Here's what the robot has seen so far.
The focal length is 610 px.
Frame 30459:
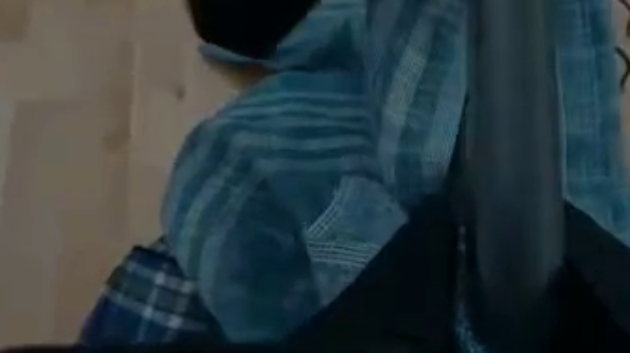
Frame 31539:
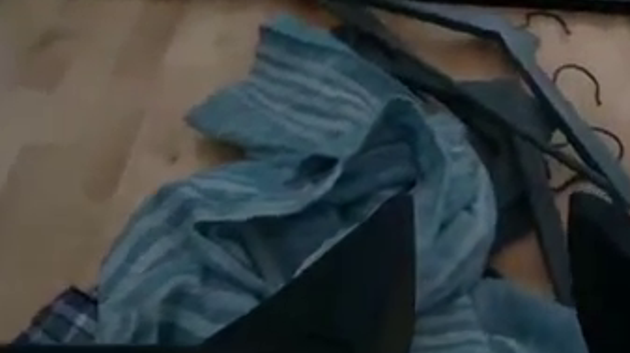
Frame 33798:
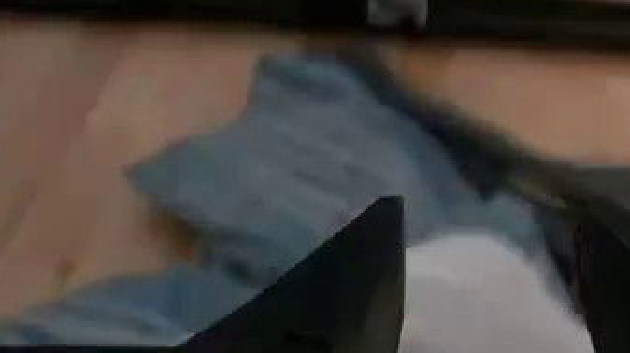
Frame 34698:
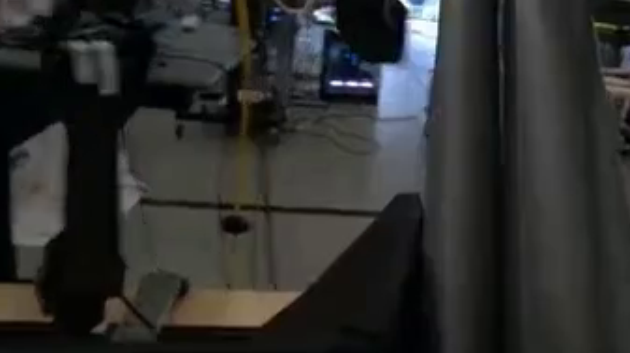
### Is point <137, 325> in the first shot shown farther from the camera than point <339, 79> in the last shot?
nope

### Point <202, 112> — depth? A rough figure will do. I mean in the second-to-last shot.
46 cm

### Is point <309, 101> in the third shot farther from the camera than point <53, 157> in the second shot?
nope

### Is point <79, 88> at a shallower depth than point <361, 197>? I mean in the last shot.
yep

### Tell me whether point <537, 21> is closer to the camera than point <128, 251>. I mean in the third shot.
nope

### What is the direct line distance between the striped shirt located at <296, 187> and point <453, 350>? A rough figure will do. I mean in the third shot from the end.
13 cm

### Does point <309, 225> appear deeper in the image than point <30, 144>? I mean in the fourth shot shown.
yep

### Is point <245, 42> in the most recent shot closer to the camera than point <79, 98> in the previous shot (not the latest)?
nope

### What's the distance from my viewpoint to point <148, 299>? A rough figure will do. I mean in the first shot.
35 cm

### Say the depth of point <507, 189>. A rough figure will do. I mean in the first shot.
8 cm

